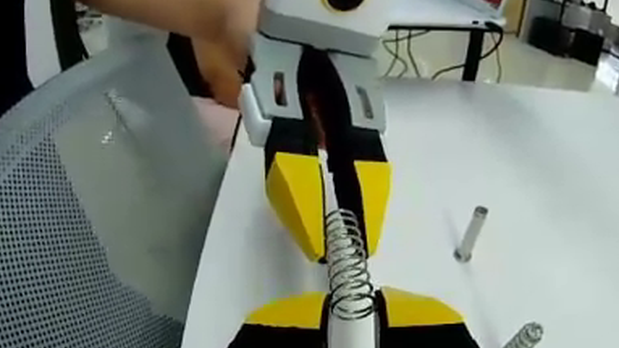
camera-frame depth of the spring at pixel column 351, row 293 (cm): 12
